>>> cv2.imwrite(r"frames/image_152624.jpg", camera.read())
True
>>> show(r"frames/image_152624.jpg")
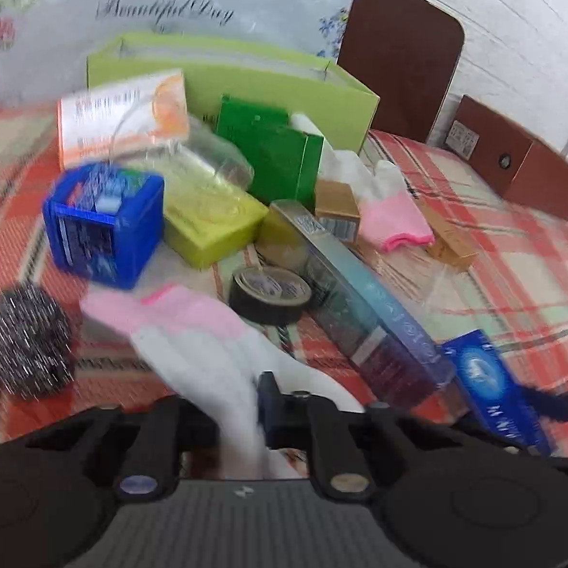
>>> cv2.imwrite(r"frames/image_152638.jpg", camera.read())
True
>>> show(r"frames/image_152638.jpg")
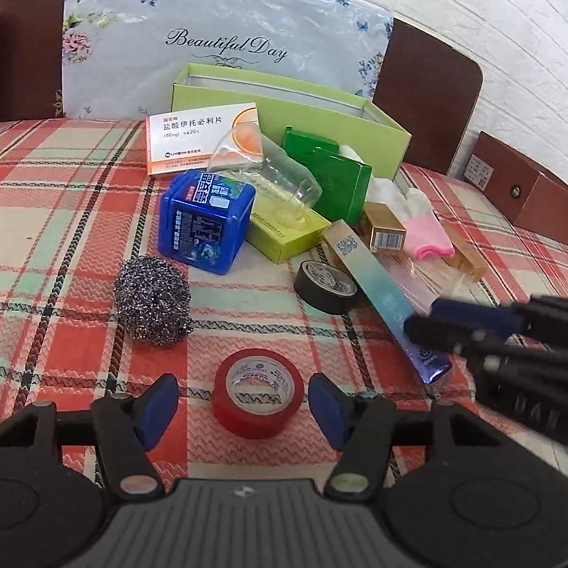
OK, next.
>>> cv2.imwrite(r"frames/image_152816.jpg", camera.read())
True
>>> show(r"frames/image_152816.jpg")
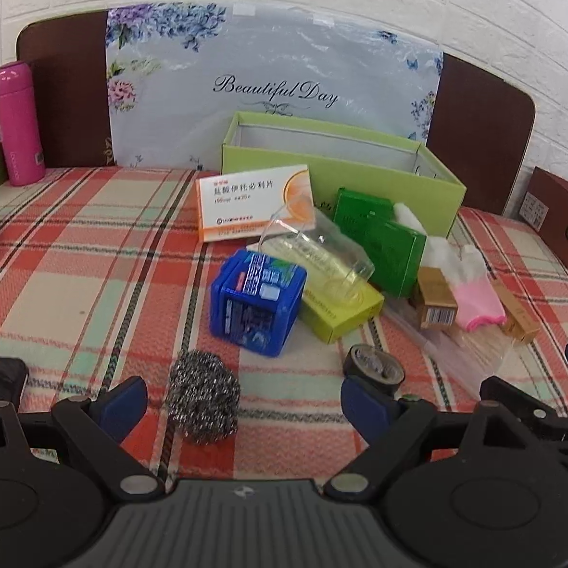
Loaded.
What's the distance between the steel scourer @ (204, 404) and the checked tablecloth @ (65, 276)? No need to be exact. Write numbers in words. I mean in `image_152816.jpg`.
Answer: Twenty centimetres
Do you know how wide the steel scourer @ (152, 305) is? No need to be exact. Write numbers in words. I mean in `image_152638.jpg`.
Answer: Four centimetres
